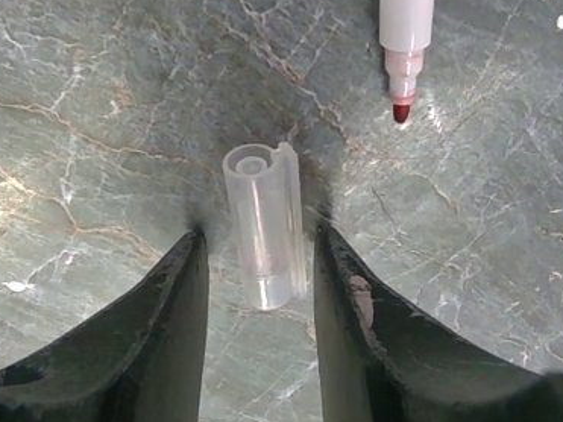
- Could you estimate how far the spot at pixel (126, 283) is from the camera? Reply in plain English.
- Its depth is about 15.8 centimetres.
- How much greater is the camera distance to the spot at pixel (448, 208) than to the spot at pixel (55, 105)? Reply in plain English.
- 2.3 centimetres behind.
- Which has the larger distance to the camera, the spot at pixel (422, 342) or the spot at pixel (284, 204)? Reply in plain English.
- The spot at pixel (284, 204) is farther.
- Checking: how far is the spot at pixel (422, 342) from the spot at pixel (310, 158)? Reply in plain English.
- Best guess: 5.9 centimetres.
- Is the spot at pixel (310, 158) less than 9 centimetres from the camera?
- No.
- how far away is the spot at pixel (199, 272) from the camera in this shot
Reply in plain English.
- 12.8 centimetres from the camera.
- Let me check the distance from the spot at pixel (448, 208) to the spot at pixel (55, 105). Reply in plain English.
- Approximately 8.6 centimetres.
